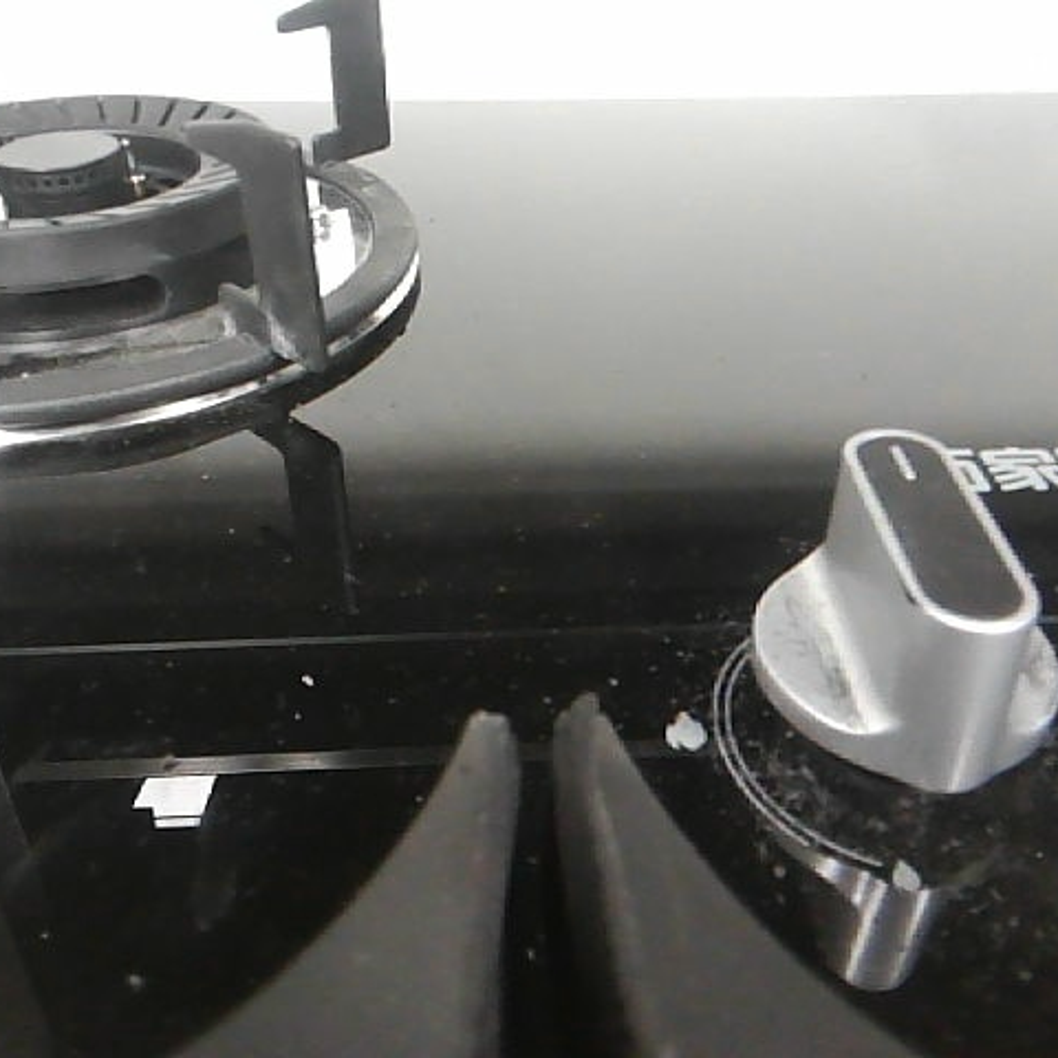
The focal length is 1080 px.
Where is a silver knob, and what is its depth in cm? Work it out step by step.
Position in the image: (904, 655)
Opposite edges: (852, 760), (986, 512)
Span in the image = √((986 - 852)² + (760 - 512)²) = 282 px
Physical span ≈ 3.8 cm
Depth = focal length · physical span / span in the image = 1080 · 3.8 / 282 = 14.6 cm
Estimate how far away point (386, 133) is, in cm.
36.0
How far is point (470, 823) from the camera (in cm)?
8.3
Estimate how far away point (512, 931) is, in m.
0.085
